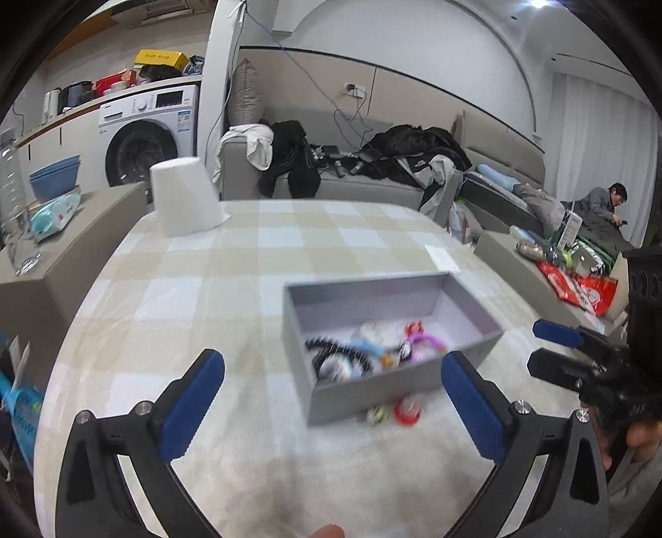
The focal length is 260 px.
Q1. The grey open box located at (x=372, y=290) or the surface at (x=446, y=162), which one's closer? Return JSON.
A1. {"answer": "grey open box located at (x=372, y=290)"}

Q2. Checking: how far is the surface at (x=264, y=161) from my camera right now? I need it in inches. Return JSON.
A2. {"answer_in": 40.0}

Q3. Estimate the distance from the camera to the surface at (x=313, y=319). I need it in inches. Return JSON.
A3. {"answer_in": 9.3}

